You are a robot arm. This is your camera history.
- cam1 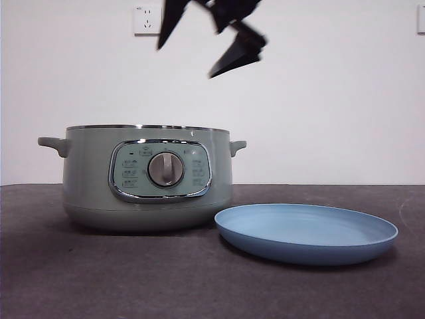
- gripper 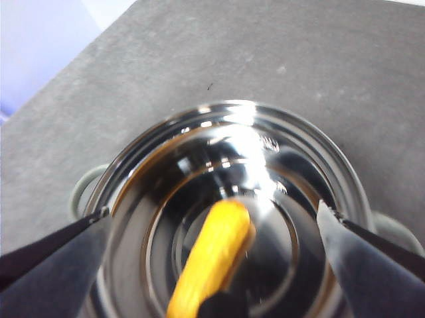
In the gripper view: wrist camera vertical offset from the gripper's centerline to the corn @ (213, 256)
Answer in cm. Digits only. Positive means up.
-11.1

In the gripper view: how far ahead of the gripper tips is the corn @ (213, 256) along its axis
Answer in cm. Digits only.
10.9

